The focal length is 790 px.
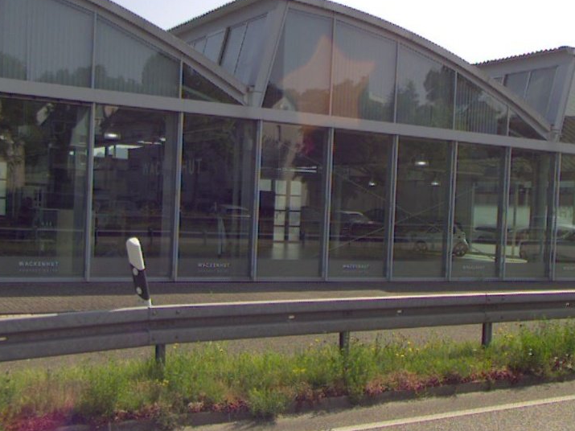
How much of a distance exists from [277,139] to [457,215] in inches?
461

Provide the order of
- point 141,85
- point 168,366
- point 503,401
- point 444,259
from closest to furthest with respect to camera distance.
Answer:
point 168,366
point 503,401
point 141,85
point 444,259

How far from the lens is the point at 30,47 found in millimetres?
15677

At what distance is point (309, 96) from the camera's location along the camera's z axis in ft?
63.5

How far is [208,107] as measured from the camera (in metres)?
17.5

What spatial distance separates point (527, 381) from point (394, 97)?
527 inches

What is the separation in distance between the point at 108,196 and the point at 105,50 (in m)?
12.4

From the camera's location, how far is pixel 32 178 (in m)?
30.6

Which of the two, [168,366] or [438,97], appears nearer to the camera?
[168,366]

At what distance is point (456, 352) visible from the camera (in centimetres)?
831

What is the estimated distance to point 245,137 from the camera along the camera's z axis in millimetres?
18406

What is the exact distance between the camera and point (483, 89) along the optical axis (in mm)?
22336

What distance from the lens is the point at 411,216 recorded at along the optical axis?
1740 inches

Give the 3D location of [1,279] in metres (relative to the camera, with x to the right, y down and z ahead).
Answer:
(-5.60, 1.21, 15.03)

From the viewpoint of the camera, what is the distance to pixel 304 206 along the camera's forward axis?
4428 centimetres

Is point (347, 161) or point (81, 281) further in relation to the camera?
point (347, 161)

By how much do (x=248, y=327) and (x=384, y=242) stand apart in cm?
1386

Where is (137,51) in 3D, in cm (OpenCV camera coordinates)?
(-326, -338, 1695)

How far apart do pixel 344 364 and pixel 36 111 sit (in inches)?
831

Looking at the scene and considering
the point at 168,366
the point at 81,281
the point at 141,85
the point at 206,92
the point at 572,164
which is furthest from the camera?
the point at 572,164

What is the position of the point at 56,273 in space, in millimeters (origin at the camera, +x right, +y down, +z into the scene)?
(-4761, 1152, 15948)

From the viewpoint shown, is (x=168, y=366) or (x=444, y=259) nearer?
(x=168, y=366)

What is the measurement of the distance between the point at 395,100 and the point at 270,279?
5.97 m
